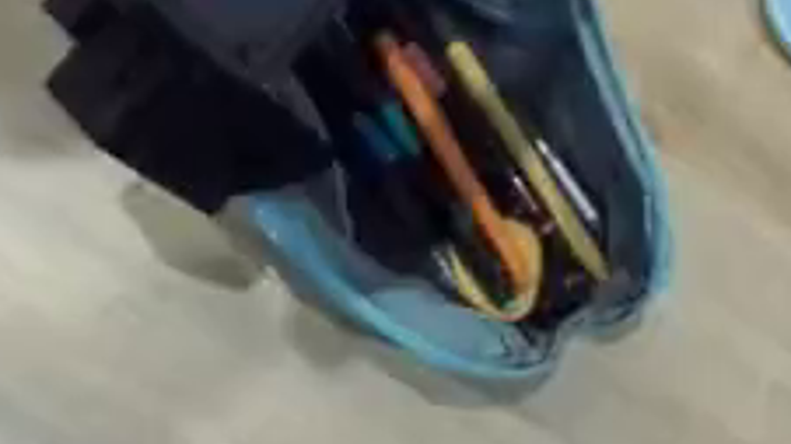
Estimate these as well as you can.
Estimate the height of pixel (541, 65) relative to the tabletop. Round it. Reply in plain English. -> It's 2 inches up.
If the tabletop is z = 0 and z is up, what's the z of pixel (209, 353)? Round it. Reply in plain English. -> It's 0 inches up.
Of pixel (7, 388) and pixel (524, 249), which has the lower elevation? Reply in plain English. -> It's pixel (7, 388).
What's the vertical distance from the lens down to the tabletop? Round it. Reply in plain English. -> It's 20 inches up.
